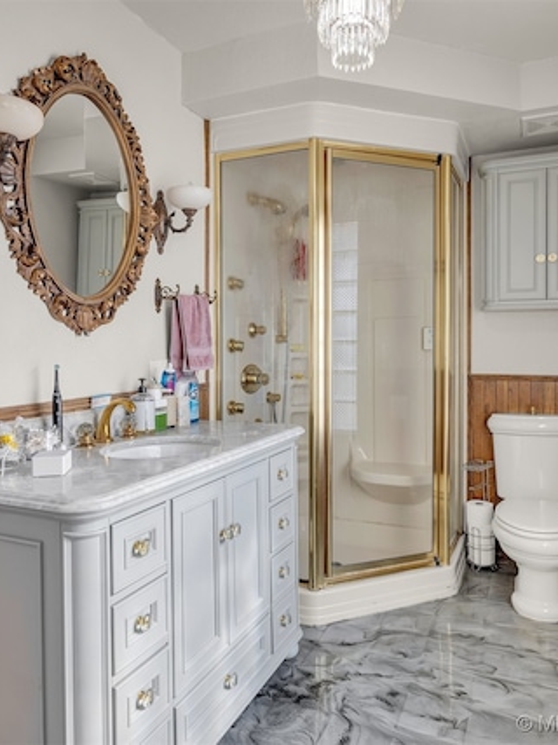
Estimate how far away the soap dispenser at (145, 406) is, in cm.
222.5
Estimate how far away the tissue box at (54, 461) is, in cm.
151.8
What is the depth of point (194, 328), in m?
2.562
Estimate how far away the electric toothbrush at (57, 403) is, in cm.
181.9
